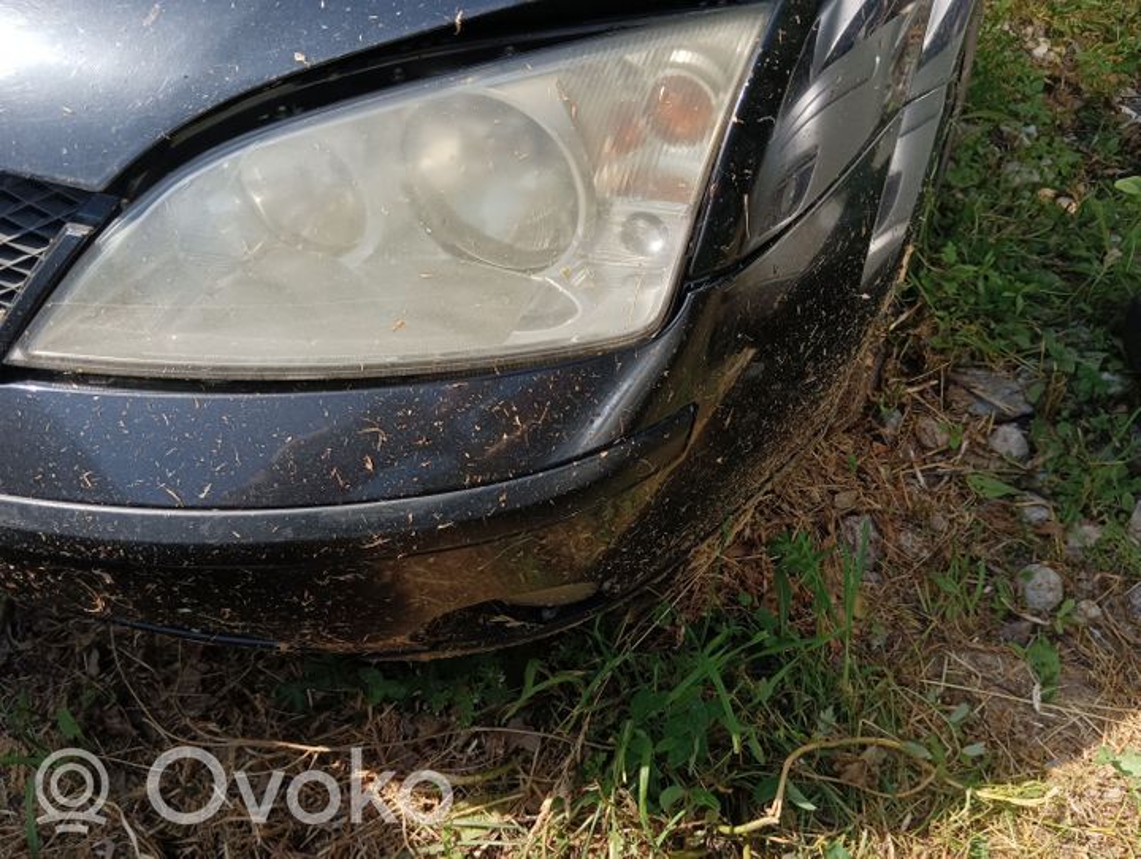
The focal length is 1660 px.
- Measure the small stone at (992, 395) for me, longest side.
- 0.10 m
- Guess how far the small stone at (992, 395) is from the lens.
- 1.83 m
